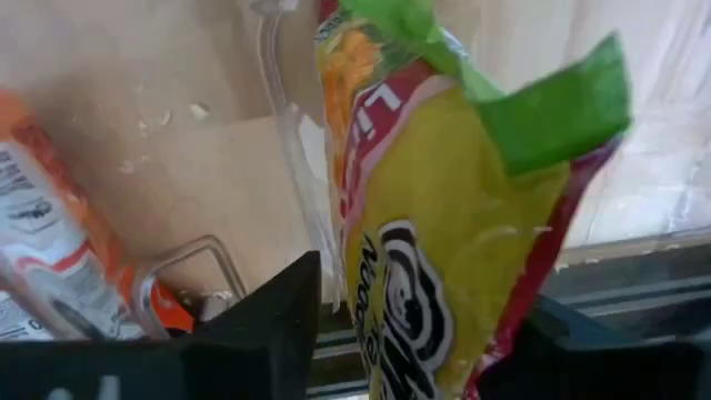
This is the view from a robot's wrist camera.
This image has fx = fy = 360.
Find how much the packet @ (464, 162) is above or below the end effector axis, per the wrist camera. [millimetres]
Up: 42 millimetres.
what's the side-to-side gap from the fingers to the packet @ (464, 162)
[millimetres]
Right: 6 millimetres.
